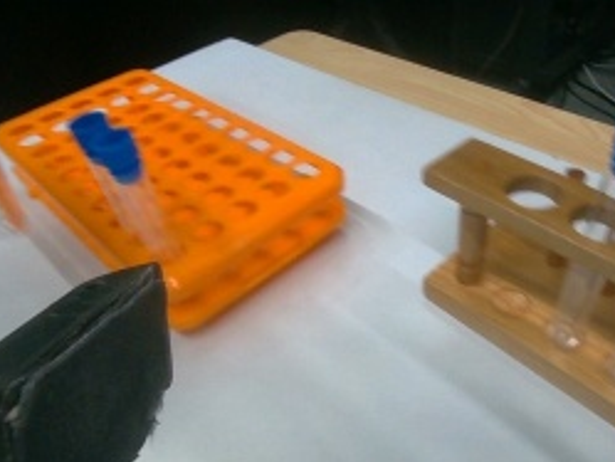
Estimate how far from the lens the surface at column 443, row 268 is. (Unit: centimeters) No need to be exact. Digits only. 28
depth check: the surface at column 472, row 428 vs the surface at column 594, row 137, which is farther surface at column 594, row 137
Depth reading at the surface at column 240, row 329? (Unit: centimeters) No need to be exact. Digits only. 29
